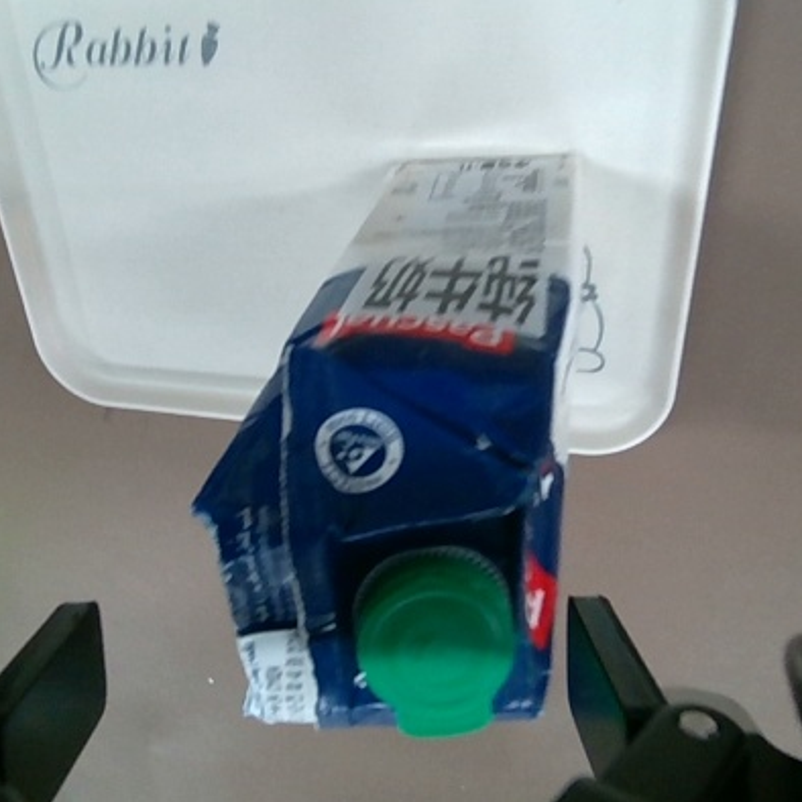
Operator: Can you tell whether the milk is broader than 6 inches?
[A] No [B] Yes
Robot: A
